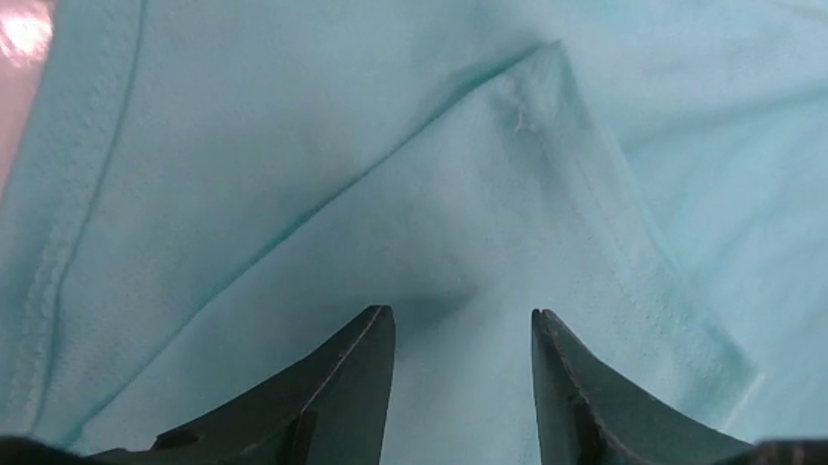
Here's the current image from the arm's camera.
If the short sleeve seen at (620, 233) were mistakenly moved to exactly where the double-stitched hem seen at (108, 83) is, would it shift to the left or right?
A. right
B. left
B
For someone facing the camera, would it be right to tell them the double-stitched hem seen at (108, 83) is on their left compared to the short sleeve seen at (620, 233)?
A. no
B. yes
A
